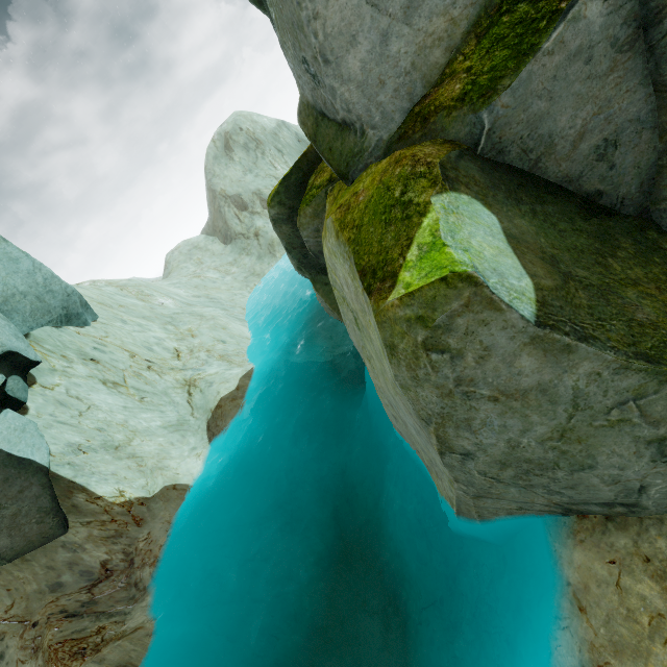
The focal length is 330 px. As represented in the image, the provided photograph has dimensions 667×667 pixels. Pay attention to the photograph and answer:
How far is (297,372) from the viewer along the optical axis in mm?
20266

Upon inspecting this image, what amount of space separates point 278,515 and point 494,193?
14.0m

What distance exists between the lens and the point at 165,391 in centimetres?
1758

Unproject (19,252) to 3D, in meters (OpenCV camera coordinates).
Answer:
(-15.02, -3.86, 15.95)

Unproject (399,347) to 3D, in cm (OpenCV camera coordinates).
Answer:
(85, 18, 427)

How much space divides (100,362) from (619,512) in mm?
19825

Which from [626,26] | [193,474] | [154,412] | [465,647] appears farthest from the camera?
[154,412]

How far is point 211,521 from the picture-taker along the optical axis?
13.7 meters

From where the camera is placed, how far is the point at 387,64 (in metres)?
4.79

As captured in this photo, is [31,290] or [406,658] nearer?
[406,658]

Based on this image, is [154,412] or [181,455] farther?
[154,412]

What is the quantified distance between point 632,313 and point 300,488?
13.3m

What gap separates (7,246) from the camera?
15.7m

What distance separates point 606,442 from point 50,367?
20.0m

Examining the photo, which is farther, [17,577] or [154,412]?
[154,412]

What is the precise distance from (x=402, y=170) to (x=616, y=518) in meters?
6.12

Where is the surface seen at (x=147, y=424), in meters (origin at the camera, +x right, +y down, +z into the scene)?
(-9.08, 4.45, 16.28)

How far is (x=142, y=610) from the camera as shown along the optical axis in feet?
36.2

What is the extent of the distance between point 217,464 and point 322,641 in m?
7.77

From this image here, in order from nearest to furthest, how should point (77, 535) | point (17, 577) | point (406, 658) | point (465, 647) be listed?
point (465, 647), point (406, 658), point (17, 577), point (77, 535)

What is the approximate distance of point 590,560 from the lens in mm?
5074

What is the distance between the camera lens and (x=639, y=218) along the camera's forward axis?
462cm

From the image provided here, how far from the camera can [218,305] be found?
2786cm
